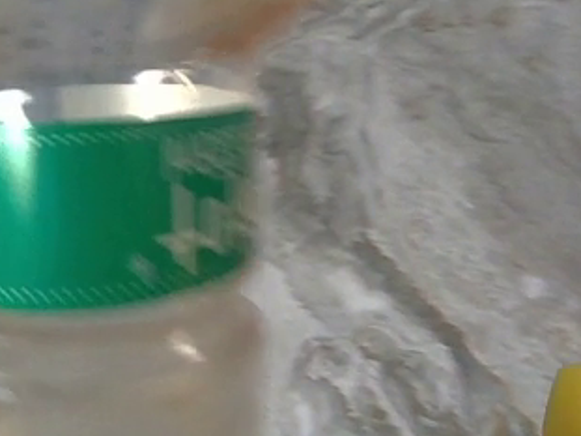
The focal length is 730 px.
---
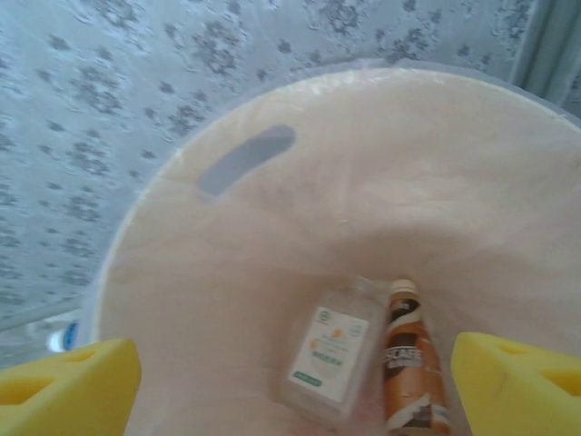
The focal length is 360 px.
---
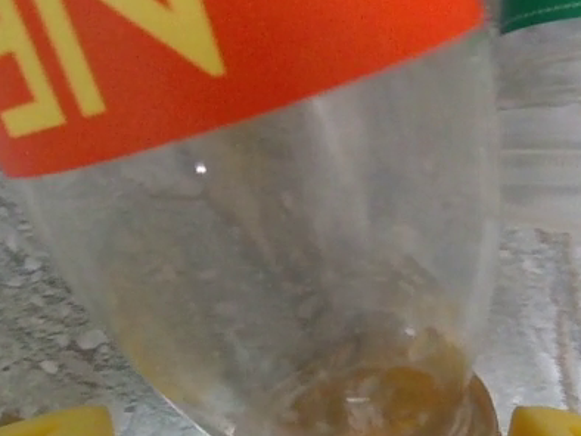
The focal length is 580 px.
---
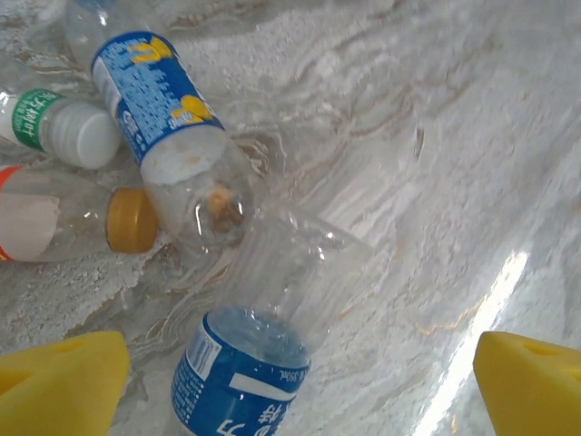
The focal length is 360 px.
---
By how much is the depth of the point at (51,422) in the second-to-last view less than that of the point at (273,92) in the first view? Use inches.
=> 15.8 inches
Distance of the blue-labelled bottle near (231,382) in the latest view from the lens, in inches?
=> 6.4 inches
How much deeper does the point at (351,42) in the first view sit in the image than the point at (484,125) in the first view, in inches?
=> 3.4 inches
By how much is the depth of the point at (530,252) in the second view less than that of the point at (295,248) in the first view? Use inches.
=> 7.1 inches
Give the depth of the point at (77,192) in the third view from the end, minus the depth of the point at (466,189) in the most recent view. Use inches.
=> 6.4 inches
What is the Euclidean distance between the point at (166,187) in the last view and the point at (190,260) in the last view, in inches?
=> 2.4 inches
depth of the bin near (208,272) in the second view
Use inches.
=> 10.7 inches
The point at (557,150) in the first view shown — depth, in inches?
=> 14.1 inches
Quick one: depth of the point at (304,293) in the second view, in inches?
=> 15.7 inches
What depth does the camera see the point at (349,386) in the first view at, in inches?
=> 13.6 inches
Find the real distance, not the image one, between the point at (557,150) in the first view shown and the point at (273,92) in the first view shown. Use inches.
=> 7.5 inches
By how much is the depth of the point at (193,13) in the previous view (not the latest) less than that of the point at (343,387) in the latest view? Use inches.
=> 6.9 inches
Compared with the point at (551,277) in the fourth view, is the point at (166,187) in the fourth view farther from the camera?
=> no
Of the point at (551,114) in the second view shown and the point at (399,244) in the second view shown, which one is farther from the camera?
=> the point at (399,244) in the second view shown
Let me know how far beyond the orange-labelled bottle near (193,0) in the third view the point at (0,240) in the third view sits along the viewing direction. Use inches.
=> 2.1 inches
